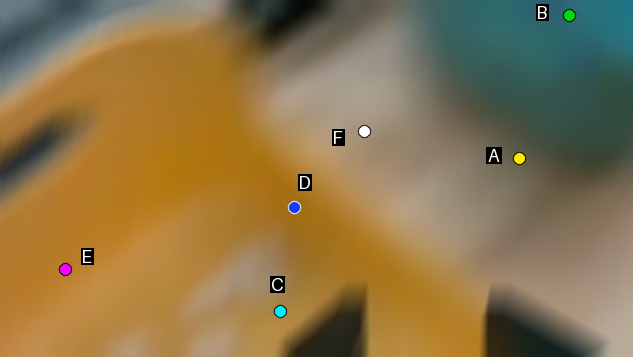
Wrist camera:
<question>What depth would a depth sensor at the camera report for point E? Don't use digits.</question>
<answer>two hundred thirteen millimetres</answer>
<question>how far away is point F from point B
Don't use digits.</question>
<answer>one hundred one millimetres</answer>
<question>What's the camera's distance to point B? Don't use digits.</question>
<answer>one hundred sixty-eight millimetres</answer>
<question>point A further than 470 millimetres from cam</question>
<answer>no</answer>
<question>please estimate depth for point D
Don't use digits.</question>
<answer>two hundred twenty-two millimetres</answer>
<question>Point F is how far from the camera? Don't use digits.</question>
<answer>two hundred forty-eight millimetres</answer>
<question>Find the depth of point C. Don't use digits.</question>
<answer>two hundred eight millimetres</answer>
